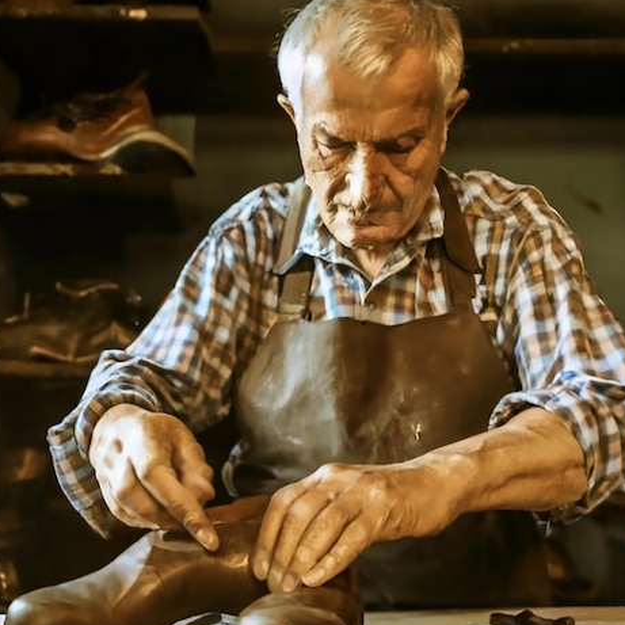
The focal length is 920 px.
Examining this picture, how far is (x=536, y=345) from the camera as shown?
1.22 m

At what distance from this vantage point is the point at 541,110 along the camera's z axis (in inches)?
79.3

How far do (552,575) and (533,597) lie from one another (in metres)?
0.31

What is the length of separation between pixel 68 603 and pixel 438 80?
0.77 meters

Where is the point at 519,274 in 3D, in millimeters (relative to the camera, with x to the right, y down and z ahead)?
(287, -53, 1278)

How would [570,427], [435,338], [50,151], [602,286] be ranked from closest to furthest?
[570,427] < [435,338] < [50,151] < [602,286]

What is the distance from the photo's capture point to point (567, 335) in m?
1.18

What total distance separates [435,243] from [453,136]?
0.75 meters

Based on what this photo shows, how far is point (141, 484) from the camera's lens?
38.0 inches

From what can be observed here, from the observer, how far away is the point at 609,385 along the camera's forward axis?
42.9 inches

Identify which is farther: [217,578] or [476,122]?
[476,122]

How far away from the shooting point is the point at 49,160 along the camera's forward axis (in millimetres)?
1703

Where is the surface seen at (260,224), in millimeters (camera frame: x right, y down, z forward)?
(-78, -134, 1403)

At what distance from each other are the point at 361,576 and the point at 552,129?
1.18 m

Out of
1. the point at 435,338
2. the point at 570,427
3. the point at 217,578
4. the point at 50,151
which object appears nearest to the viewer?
the point at 217,578

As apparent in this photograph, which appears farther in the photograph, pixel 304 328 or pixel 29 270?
pixel 29 270

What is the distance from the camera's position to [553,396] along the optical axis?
3.58 feet

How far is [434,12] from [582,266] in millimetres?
395

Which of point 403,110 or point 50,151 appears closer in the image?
point 403,110

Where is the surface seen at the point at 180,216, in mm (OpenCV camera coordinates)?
(-287, -210, 2008)

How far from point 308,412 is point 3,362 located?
65cm

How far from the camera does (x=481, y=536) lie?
1281 millimetres

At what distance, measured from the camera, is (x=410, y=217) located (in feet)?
4.12
